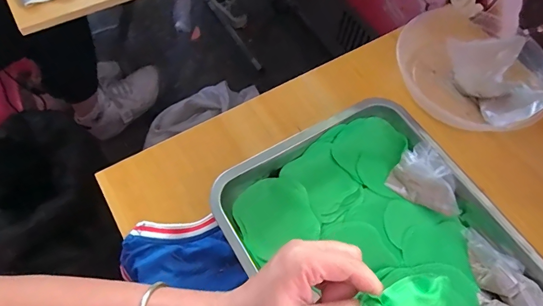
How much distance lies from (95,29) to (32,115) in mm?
666

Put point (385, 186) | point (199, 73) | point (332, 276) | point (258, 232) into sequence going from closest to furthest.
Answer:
1. point (332, 276)
2. point (258, 232)
3. point (385, 186)
4. point (199, 73)

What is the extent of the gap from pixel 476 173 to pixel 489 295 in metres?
0.255

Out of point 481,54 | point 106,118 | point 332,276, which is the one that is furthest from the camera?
point 106,118

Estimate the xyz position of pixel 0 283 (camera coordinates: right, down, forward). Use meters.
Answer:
(-0.219, 0.105, 0.299)

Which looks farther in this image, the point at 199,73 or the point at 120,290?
the point at 199,73

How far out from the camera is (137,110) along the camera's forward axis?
96.1cm

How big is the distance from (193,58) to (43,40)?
1.657ft

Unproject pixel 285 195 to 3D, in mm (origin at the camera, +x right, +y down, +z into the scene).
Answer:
(15, 47, 409)

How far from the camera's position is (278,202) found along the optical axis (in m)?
0.406

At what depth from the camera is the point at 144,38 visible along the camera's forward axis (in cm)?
124.8

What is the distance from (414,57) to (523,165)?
0.760 feet

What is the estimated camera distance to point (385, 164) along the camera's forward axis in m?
0.457

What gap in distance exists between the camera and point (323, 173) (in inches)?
17.06

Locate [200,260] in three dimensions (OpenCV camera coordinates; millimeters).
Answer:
(-76, 115, 398)

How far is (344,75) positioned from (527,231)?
1.168 feet

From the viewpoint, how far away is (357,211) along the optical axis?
0.417 metres

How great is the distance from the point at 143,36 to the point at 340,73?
91.2 centimetres

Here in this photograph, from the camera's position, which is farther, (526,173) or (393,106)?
(526,173)

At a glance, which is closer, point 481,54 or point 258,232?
point 258,232

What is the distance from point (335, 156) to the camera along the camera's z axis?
449 millimetres

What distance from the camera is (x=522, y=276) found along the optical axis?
38.8cm

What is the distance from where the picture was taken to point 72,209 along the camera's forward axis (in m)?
0.604
